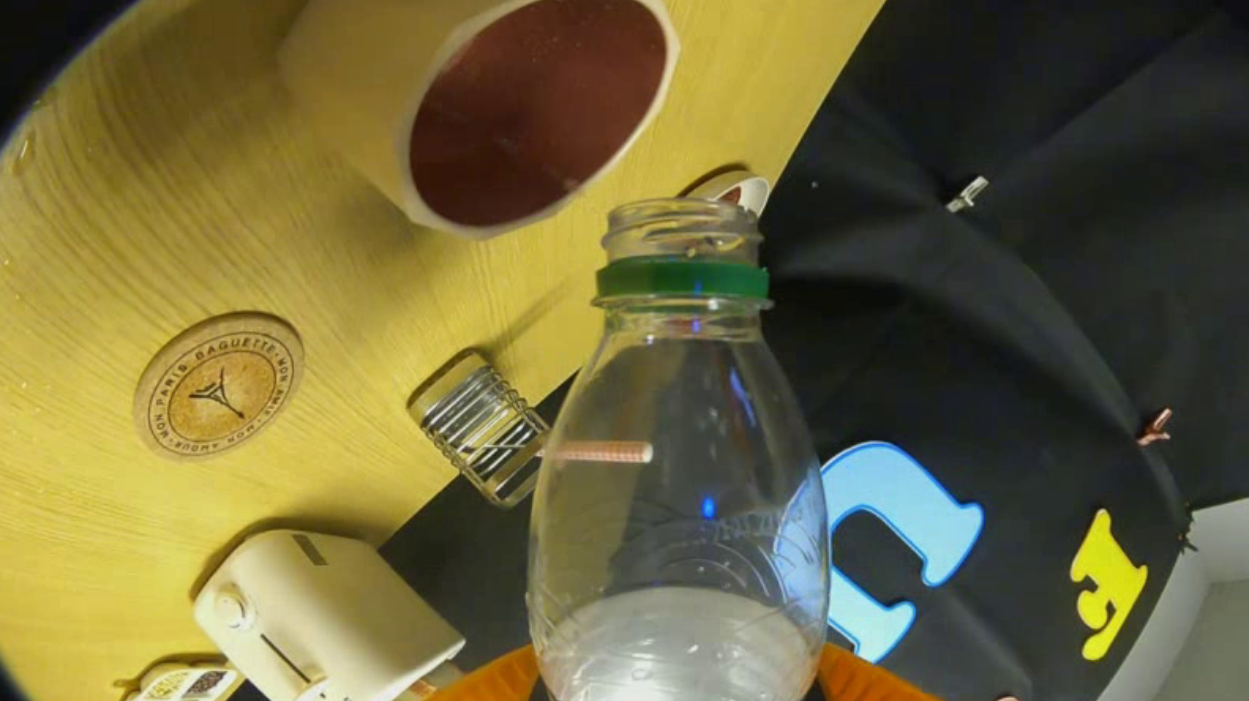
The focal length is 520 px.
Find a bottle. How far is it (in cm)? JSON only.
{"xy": [679, 534], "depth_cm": 8.4}
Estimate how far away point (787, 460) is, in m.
0.091
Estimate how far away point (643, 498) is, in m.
0.085
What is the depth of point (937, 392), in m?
0.813
